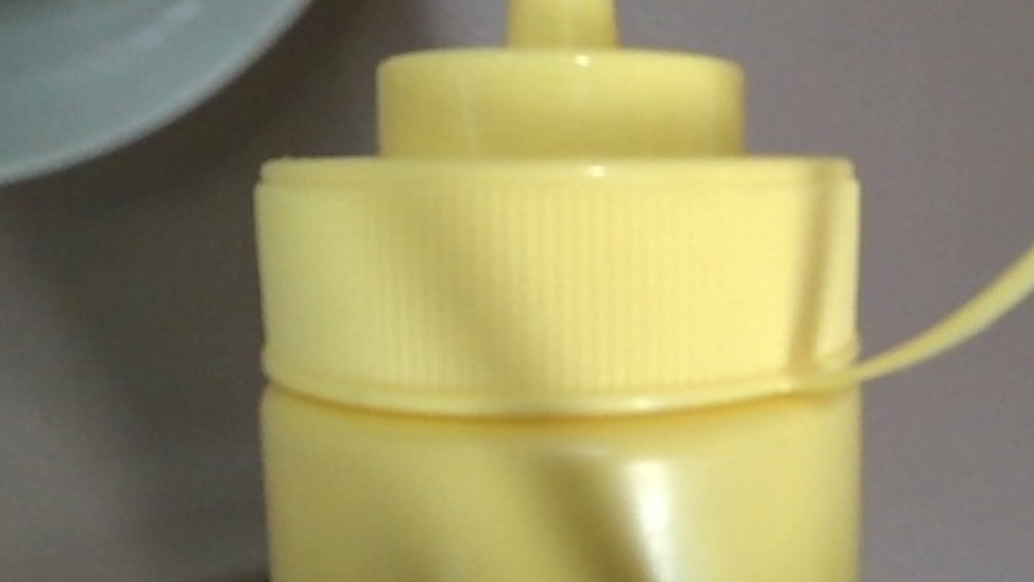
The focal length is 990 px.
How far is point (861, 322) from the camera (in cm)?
31.2
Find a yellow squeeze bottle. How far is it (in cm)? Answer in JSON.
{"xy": [565, 511], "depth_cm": 8.2}
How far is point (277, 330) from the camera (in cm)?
9.1
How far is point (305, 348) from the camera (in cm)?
8.8
